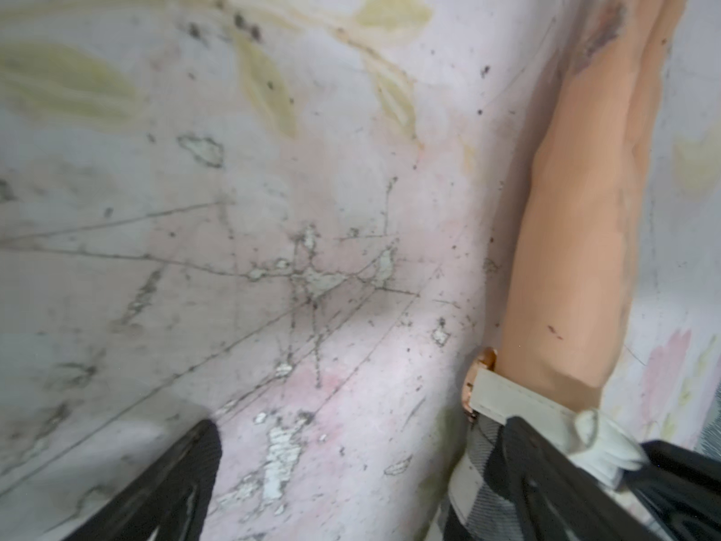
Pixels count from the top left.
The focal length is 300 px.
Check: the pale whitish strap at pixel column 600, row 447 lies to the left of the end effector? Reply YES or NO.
NO.

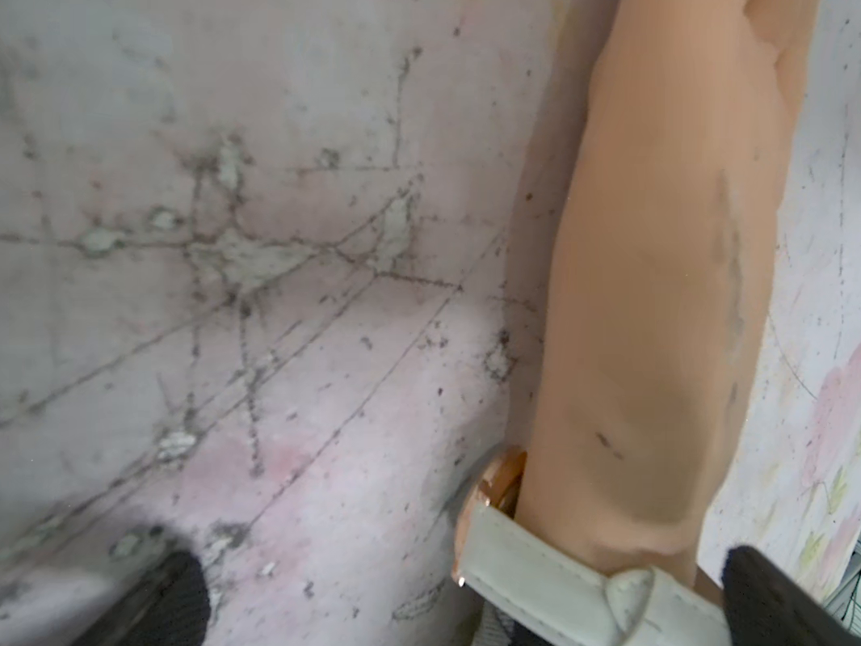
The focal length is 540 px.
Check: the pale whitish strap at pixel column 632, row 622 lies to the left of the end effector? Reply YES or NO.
NO.

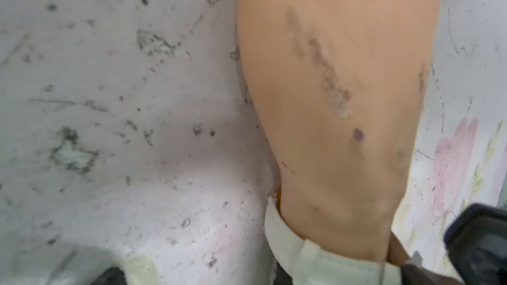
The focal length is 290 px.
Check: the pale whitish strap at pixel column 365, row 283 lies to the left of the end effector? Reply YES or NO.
NO.

